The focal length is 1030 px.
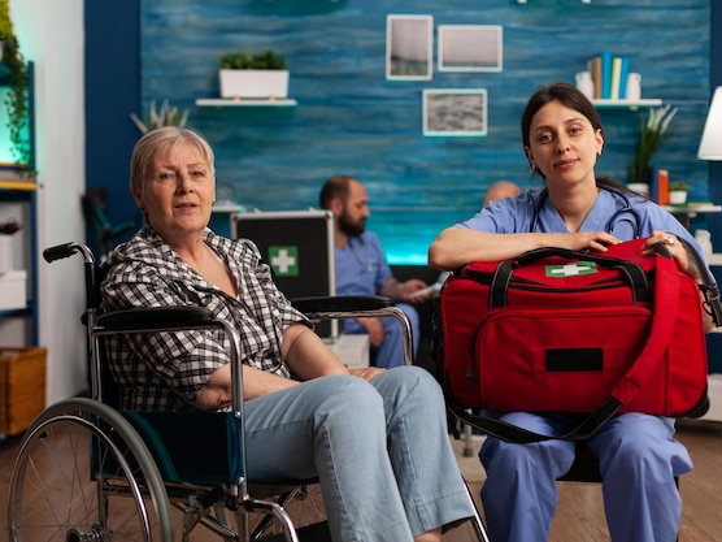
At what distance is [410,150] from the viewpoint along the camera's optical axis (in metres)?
5.45

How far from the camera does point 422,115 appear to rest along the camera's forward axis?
5429 mm

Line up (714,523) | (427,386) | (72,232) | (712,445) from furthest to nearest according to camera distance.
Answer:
(72,232) > (712,445) > (714,523) > (427,386)

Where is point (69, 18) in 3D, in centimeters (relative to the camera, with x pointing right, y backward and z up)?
(-145, -513, 125)

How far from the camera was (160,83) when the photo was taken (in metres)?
5.44

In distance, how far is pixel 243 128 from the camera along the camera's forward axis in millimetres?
5451

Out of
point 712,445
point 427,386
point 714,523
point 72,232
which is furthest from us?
point 72,232

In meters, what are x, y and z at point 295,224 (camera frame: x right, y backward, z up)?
(-0.24, -3.74, 0.17)

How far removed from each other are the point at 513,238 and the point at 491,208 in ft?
0.66

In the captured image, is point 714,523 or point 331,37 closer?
point 714,523

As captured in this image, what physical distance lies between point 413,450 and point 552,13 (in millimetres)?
4030

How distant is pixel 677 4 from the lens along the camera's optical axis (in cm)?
537

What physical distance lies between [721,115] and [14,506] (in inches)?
149

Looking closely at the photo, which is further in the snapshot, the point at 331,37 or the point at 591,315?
the point at 331,37

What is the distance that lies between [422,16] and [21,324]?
2.54m

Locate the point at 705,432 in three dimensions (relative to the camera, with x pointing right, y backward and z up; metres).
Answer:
(1.53, -4.56, -0.71)

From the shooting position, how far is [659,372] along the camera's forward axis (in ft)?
6.26

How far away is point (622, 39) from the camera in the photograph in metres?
5.39

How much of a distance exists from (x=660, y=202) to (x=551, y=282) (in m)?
3.42

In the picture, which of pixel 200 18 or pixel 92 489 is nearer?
pixel 92 489

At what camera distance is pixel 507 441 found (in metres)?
1.95

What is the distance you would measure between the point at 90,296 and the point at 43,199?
2.70 m

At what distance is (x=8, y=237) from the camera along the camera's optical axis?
13.6ft
